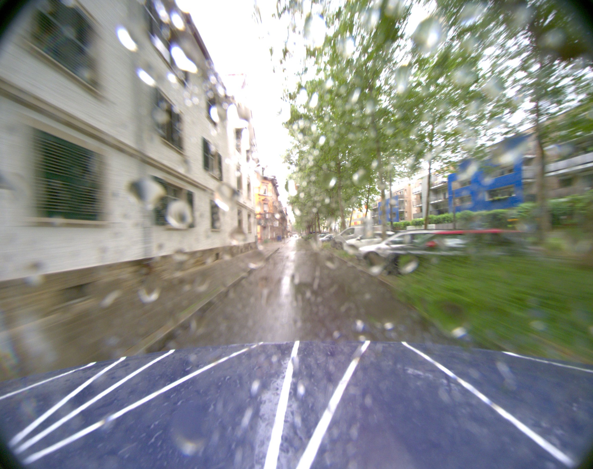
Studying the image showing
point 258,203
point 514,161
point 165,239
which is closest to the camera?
point 165,239

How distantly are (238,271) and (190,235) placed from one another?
2.51 m

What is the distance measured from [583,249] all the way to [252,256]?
46.0 ft

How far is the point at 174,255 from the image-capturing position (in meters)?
7.61

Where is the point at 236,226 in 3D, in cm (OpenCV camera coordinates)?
(-424, -73, 1454)

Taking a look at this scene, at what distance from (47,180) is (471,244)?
848cm

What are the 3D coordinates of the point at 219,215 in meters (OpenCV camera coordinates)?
(-4.53, -1.23, 12.08)

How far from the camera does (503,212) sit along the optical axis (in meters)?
22.6

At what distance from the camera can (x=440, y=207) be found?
3744 centimetres

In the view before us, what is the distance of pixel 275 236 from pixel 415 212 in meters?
31.1

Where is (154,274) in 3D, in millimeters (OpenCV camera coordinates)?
(-4363, 1145, 6360)

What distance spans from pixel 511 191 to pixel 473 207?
185 inches

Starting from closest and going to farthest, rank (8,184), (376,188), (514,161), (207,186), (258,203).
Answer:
(8,184) < (207,186) < (514,161) < (258,203) < (376,188)

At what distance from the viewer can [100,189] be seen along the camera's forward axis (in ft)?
15.7

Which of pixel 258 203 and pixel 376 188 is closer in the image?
pixel 258 203

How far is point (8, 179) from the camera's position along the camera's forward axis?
10.7ft

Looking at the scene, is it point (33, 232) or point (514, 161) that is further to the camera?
point (514, 161)

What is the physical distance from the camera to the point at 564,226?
1773 centimetres

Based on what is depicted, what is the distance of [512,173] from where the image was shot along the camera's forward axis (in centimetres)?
2476

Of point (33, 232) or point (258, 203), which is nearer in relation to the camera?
point (33, 232)

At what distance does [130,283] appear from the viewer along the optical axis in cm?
542

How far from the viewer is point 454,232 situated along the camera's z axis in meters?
4.82

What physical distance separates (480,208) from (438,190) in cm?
1579
